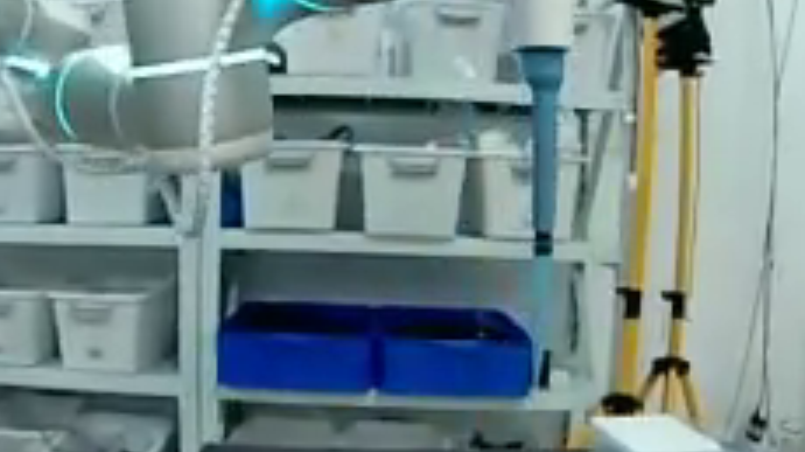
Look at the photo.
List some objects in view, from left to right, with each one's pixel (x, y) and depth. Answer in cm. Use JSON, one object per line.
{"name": "white storage bin", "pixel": [92, 190], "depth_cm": 201.5}
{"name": "white storage bin", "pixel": [110, 324], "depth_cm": 201.1}
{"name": "blue storage bin", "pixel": [267, 345], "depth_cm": 193.9}
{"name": "white storage bin", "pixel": [295, 187], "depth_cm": 190.3}
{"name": "white storage bin", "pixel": [414, 190], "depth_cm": 186.2}
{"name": "blue storage bin", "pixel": [421, 352], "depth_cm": 190.4}
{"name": "white storage bin", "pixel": [502, 173], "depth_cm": 185.7}

